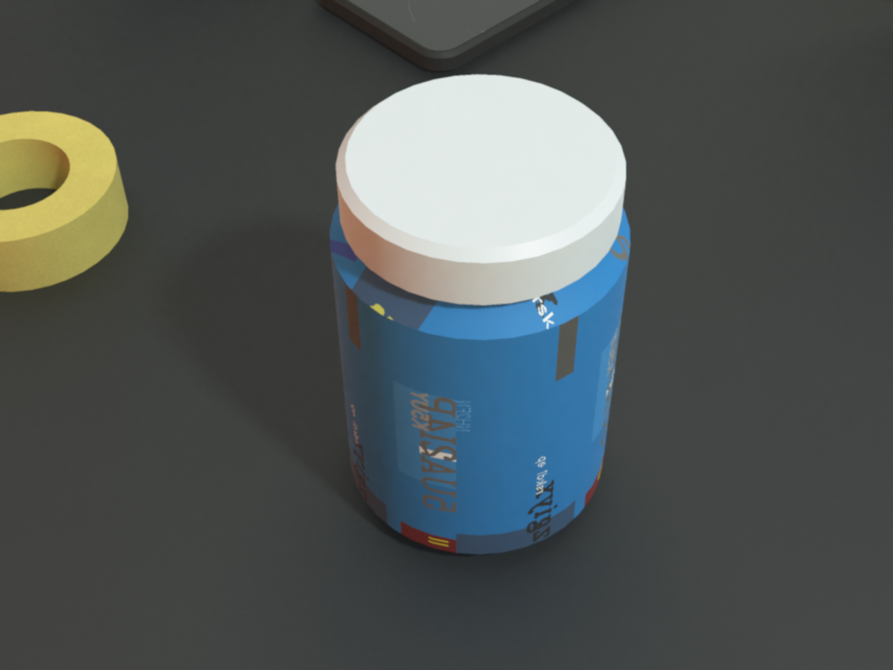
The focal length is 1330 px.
Report the point-to-point distance between the spot at pixel [394, 7] and the jar seen at [478, 307]. Reply in plain English.
They're about 23.3 centimeters apart.
Range to the jar seen at [478, 307]? Reply in plain English.
That's 25.7 centimeters.
Which is nearest the camera out of the spot at pixel [447, 452] and the spot at pixel [394, 7]? Reply in plain English.
Closer: the spot at pixel [447, 452]
How far away from the viewer does the spot at pixel [428, 316] sit? Reply in plain English.
Roughly 25.8 centimeters.
how far is the spot at pixel [347, 248] from the spot at pixel [769, 648] in real life
Reply in plain English.
It's about 13.1 centimeters.
Between the spot at pixel [501, 419] and the spot at pixel [447, 452], what's the distance? Reply in plain English.
Close to 1.6 centimeters.
From where this photo was taken, how far away is the spot at pixel [577, 262]? Reply in plain English.
25.4 centimeters from the camera.
